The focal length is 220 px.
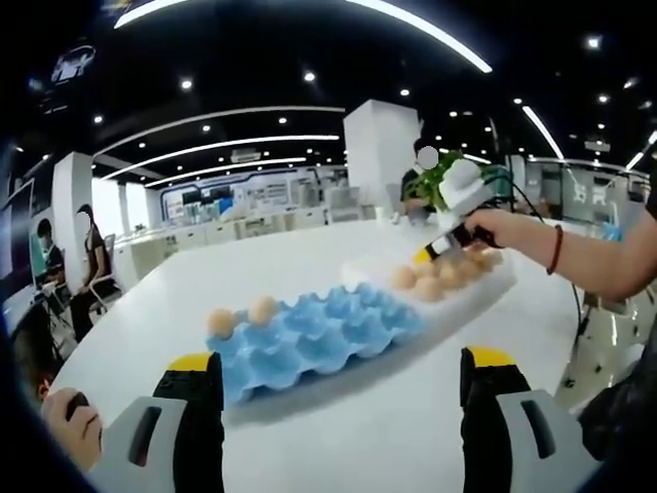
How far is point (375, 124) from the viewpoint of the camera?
10.621 feet

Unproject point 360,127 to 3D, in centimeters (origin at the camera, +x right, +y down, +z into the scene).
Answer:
(43.4, -229.0, 357.9)

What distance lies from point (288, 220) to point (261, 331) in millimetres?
3127

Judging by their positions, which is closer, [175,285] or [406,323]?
[406,323]

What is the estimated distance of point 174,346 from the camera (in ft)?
0.762

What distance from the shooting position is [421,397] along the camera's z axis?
0.154 meters

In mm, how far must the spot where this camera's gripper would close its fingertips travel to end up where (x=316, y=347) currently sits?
93

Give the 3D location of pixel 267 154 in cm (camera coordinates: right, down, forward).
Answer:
(-197.7, -273.0, 551.7)

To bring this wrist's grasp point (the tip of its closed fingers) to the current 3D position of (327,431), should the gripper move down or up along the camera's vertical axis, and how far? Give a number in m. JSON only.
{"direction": "down", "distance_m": 0.095}

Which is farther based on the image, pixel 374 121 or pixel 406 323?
pixel 374 121

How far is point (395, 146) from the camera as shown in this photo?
3438mm

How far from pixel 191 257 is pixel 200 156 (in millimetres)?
6136

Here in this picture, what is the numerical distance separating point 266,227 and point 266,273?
112.89 inches

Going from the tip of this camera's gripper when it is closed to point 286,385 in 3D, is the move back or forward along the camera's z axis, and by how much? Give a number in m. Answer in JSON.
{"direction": "forward", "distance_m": 0.031}

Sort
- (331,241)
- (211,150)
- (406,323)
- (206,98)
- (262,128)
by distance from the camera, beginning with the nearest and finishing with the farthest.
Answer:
(406,323) → (331,241) → (206,98) → (262,128) → (211,150)

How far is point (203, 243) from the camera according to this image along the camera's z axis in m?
2.404

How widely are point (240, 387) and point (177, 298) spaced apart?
0.371 metres

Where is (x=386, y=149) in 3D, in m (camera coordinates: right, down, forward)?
(0.842, -1.747, 3.397)

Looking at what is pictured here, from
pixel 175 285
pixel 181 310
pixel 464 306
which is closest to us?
pixel 464 306

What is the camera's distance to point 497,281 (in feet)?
1.004

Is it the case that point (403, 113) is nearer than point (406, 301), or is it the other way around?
point (406, 301)

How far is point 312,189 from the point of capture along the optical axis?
3.683 m

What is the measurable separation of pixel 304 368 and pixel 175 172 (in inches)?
284.77

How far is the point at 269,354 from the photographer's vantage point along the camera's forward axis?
190mm

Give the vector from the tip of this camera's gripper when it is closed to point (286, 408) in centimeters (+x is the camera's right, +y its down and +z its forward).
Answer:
(-4.3, 9.2, 3.2)

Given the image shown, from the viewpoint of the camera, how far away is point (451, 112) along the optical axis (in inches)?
140.55

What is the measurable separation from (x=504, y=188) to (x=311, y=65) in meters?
2.975
